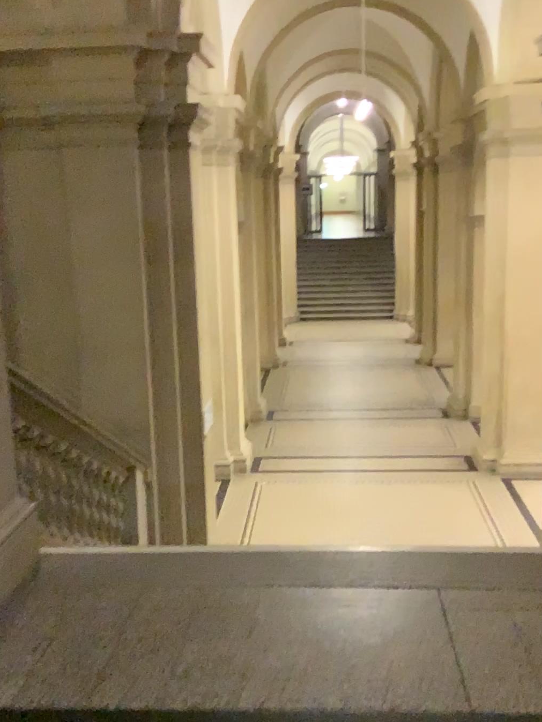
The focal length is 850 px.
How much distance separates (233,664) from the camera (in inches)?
94.7

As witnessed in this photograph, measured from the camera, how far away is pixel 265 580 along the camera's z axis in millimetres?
2914

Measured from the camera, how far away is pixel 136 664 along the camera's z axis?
2419 mm

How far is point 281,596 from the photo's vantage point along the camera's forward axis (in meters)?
2.81

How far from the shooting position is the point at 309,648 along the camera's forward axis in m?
2.48

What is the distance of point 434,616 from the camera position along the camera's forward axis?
8.72 ft

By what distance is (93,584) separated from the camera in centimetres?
290

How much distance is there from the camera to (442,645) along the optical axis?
248 centimetres

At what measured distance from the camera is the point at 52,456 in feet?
15.3
